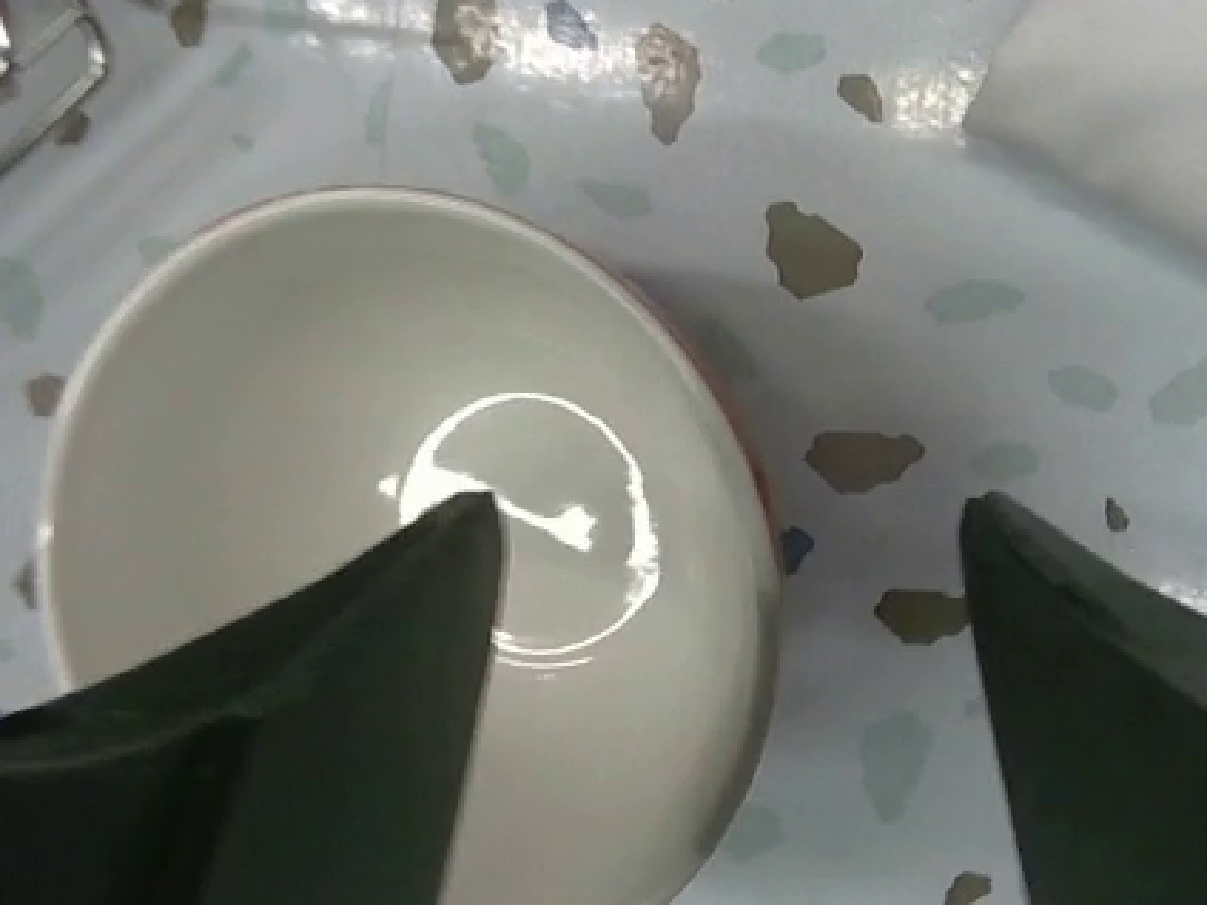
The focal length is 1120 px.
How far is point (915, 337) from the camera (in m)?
0.199
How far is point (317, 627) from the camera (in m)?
0.097
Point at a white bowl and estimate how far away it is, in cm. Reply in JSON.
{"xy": [351, 357], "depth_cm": 20.2}
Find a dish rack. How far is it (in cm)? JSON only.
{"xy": [21, 35], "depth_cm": 23.3}
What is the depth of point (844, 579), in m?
0.207
